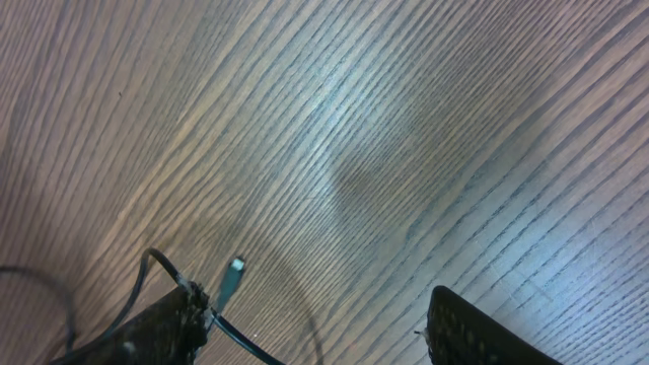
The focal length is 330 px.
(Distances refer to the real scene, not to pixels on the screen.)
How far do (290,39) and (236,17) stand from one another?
0.125 feet

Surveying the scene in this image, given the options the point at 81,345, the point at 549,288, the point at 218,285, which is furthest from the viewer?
the point at 81,345

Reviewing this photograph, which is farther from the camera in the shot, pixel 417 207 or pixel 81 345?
pixel 81 345

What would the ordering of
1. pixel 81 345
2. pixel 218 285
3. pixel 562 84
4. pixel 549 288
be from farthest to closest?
pixel 81 345, pixel 218 285, pixel 549 288, pixel 562 84

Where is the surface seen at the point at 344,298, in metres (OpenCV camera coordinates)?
(0.016, 0.082, 0.230)

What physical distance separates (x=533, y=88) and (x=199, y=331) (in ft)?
0.656

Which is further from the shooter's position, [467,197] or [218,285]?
[218,285]

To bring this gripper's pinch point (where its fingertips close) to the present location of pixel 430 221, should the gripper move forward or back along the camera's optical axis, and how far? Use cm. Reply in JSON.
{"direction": "forward", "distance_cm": 11.3}

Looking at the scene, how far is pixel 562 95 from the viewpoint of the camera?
179mm

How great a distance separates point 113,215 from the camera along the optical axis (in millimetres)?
258

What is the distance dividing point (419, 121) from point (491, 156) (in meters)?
0.047

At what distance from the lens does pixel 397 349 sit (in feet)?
0.754

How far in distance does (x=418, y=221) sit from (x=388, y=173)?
0.118 ft

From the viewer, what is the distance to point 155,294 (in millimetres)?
265

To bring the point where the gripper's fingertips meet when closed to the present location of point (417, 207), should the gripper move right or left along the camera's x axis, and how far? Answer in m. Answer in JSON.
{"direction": "right", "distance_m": 0.061}

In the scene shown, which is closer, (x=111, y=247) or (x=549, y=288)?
(x=549, y=288)

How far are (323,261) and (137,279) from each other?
15.7 centimetres

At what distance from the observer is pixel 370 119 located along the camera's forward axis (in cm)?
20.3

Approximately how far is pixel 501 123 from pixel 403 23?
8.1cm

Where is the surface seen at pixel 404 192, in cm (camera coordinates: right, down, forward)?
(5.2, 0.7, 20.8)

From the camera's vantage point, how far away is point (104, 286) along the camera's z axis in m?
0.274

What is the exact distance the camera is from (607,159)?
7.12 inches

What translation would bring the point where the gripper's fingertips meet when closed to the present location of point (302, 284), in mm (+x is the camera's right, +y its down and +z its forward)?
(-13, 39, 140)

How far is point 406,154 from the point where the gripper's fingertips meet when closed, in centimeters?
13.0

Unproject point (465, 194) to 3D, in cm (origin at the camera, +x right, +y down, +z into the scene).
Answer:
(8.8, 0.8, 20.0)

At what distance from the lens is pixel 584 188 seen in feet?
0.610

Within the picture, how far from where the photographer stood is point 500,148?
19.1 centimetres
